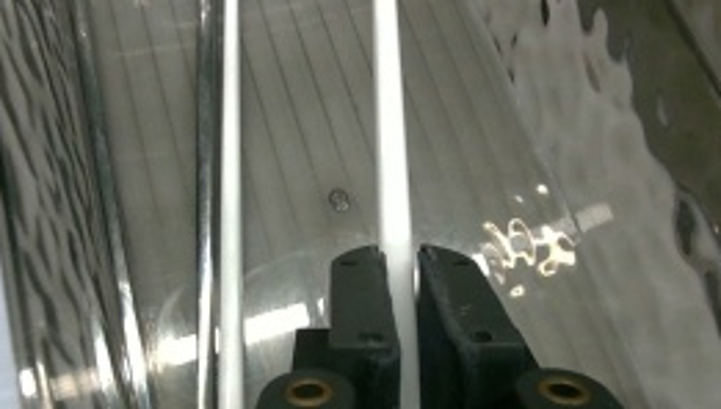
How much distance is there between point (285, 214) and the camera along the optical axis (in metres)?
0.192

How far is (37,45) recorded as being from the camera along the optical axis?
168 mm

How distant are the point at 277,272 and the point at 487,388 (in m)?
0.120

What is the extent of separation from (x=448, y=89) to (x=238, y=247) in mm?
95

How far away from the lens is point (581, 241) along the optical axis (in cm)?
19.8

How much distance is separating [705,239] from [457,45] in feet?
0.377

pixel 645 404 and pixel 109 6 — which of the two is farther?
pixel 109 6

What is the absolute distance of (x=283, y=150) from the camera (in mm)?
201

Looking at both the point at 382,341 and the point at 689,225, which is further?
the point at 689,225

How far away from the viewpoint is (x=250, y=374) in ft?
0.554

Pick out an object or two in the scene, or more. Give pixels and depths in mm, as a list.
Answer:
- bin wall (62, 200): 148 mm

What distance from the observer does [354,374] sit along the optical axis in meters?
0.071

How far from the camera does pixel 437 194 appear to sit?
202 millimetres

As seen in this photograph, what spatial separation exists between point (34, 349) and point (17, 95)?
64 mm

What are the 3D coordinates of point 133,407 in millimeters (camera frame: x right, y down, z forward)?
(-62, 56, 159)

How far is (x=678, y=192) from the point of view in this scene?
155 millimetres

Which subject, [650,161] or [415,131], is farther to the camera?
[415,131]

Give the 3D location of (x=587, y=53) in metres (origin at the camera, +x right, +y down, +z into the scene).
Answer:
(0.066, -0.043, 0.179)
